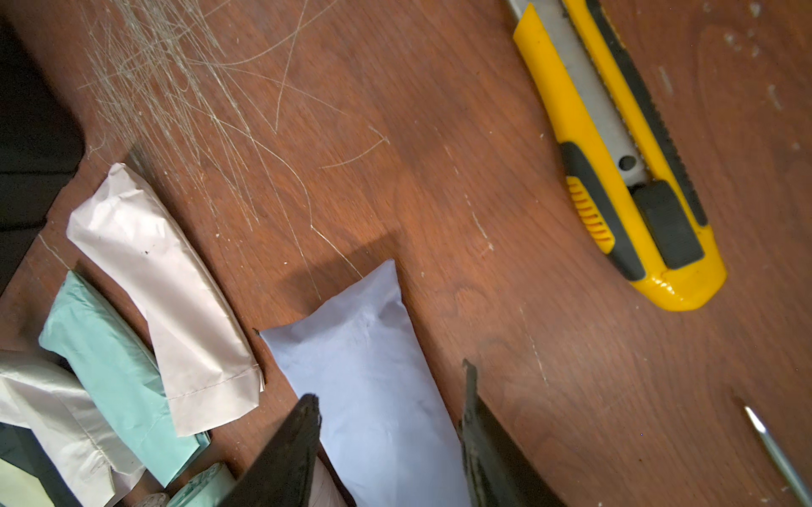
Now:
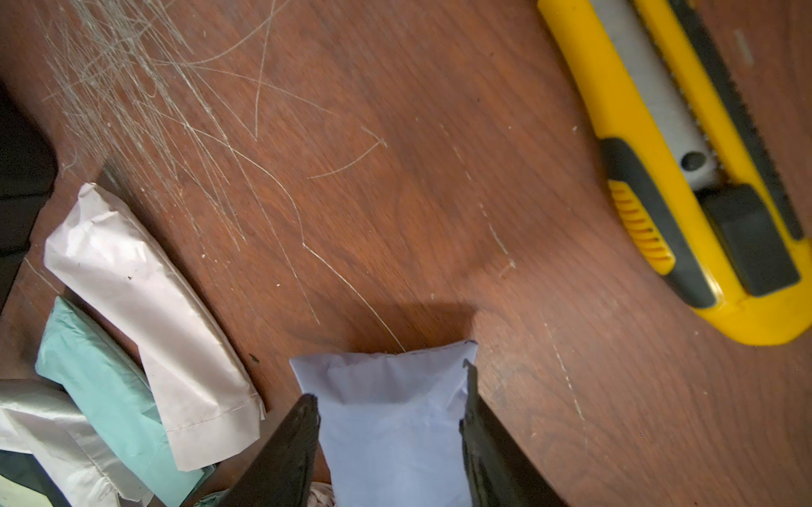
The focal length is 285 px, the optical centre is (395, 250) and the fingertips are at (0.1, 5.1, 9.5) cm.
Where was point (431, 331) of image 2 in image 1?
[420, 305]
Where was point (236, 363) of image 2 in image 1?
[240, 335]
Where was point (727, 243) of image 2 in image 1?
[651, 226]
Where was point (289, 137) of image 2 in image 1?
[305, 132]
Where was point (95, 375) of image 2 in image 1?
[100, 347]
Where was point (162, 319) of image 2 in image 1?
[174, 291]
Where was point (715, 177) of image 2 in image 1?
[643, 175]
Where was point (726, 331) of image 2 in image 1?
[653, 300]
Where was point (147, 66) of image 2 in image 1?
[182, 65]
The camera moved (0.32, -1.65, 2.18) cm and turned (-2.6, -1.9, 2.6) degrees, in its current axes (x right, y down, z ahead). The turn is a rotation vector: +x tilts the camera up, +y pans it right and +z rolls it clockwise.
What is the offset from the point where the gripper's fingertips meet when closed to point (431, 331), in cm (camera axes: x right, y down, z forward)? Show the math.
Same point in image 1: (420, 305)
Lens distortion: small
Without the rotation = (420, 305) rotated by (2.6, 1.9, -2.6) degrees = (431, 290)
Parallax in y = 290 − 331 = -41 px
Pixels from centre = 290 − 250 = 40 px
Depth = (focal length × move down − pixels from centre × move ahead) ÷ parallax = (285 × (-1.65) − 40 × 2.18) ÷ (-41) = (-470.25 − 87.2) ÷ (-41) = -557.45 ÷ (-41) = 13.6 cm
Right of the camera ≈ 1.7 cm
Down from the camera ≈ 3.6 cm
Offset = (right, down, depth) − fingertips = (1.7, 3.6, 13.6) − (0.1, 5.1, 9.5) = (1.6, -1.5, 4.1) cm
Between the fingers? no
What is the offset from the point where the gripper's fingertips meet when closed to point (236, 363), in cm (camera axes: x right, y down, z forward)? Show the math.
Same point in image 1: (240, 335)
Lens distortion: small
Without the rotation = (240, 335) rotated by (2.6, 1.9, -2.6) degrees = (257, 326)
Parallax in y = 326 − 363 = -37 px
Pixels from centre = 326 − 250 = 76 px
Depth = (focal length × move down − pixels from centre × move ahead) ÷ parallax = (285 × (-1.65) − 76 × 2.18) ÷ (-37) = (-470.25 − 165.68) ÷ (-37) = -635.93 ÷ (-37) = 17.2 cm
Right of the camera ≈ -9.6 cm
Down from the camera ≈ 6.4 cm
Offset = (right, down, depth) − fingertips = (-9.6, 6.4, 17.2) − (0.1, 5.1, 9.5) = (-9.7, 1.3, 7.7) cm
Between the fingers? no
